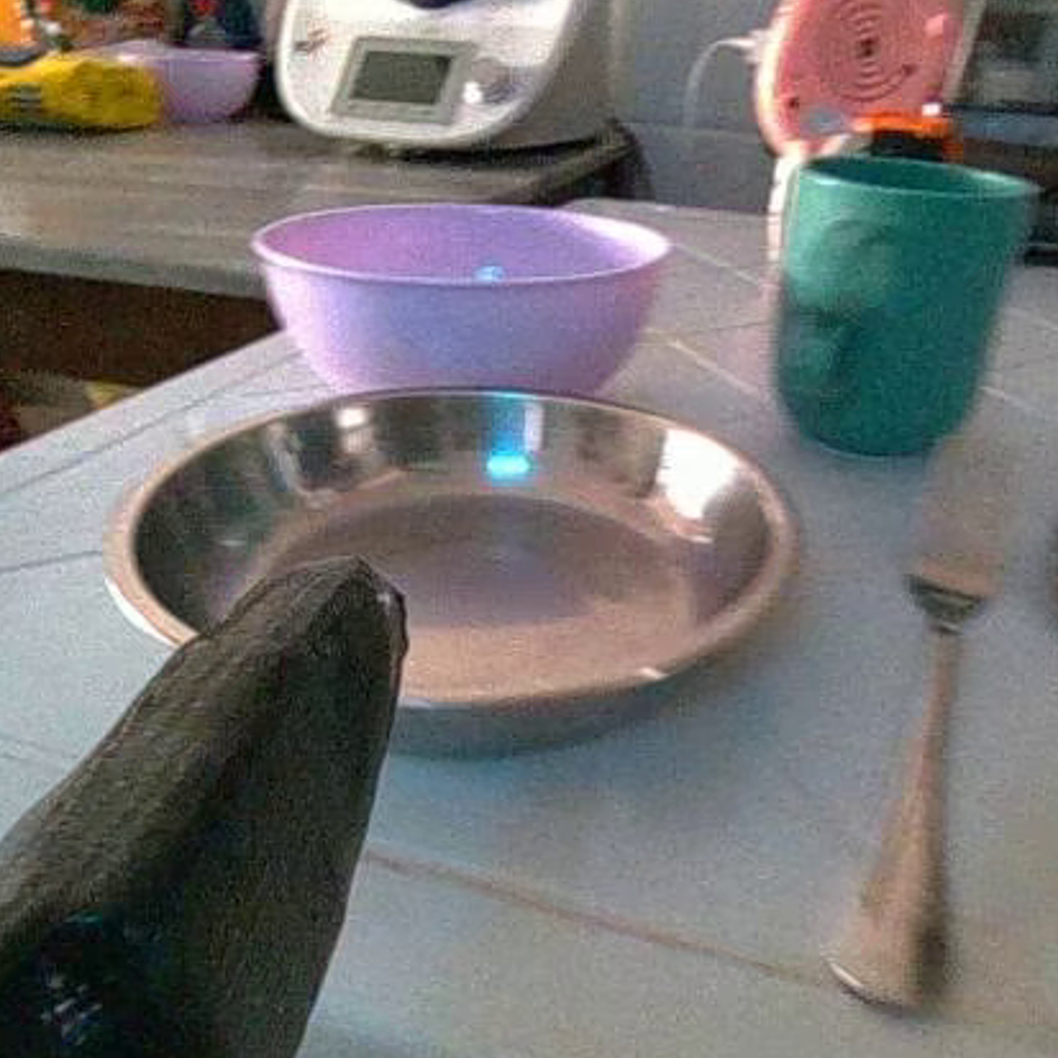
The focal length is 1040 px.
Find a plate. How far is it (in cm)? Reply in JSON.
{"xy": [580, 549], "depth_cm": 28.5}
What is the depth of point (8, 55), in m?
0.968
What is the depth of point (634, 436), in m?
0.307
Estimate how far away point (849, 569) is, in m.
0.284
